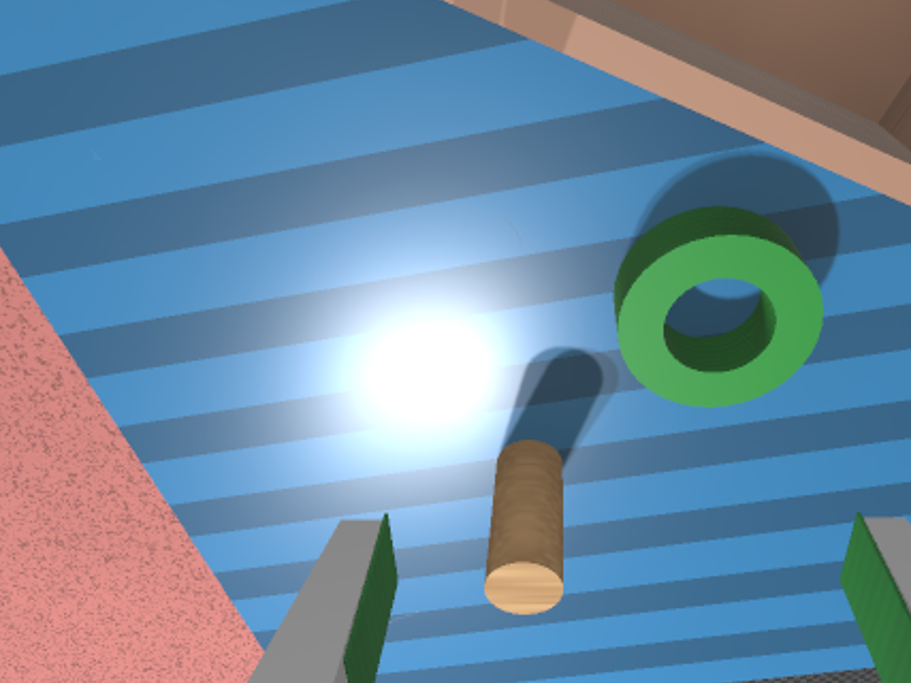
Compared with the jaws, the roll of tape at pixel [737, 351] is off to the right.
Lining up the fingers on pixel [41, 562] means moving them 21.5 centimetres to the left and 13.5 centimetres down.
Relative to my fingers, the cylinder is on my left.
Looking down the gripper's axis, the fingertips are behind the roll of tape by 10.4 centimetres.
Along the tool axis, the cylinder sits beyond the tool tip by 7.7 centimetres.
